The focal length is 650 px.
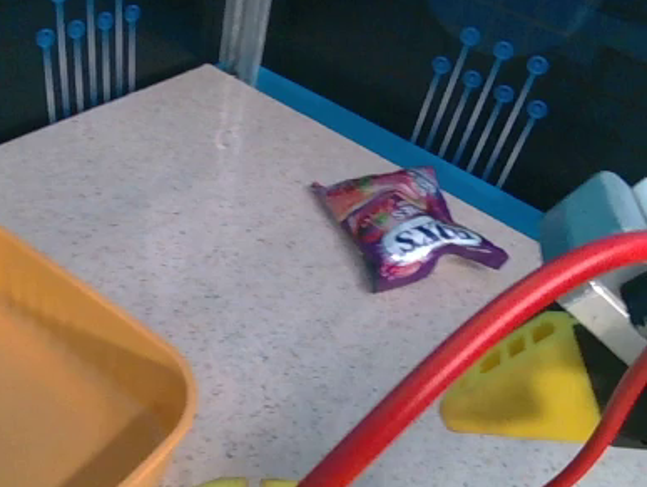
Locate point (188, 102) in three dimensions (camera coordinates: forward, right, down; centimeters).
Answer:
(72.8, -15.3, -15.7)

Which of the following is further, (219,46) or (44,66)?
(219,46)

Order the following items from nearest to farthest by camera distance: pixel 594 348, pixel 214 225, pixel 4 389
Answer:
pixel 594 348
pixel 4 389
pixel 214 225

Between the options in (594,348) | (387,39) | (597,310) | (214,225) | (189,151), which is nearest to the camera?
(597,310)

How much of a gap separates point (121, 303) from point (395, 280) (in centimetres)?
22.3

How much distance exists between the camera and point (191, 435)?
1.350 ft

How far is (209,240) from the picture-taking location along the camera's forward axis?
0.561 m

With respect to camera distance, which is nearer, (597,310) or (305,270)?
(597,310)

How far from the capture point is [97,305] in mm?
396

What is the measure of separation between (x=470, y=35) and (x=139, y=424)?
19.93 inches

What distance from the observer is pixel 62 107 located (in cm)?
65.6

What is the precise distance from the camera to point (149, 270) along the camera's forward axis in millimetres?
518

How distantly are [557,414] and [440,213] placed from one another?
1.261 feet

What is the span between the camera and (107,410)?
0.406m

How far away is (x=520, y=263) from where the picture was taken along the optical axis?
63.0 cm

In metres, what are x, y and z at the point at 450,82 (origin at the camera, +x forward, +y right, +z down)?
(0.722, 0.133, -0.170)

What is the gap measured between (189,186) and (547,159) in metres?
0.365

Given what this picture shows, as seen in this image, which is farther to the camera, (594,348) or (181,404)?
(181,404)

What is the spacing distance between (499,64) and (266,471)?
1.558ft

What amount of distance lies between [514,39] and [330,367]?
38.5 cm

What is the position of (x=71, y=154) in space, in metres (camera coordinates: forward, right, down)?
(0.612, -0.245, -0.086)

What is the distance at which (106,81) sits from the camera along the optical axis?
69.0 cm

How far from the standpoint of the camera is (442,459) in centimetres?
44.5
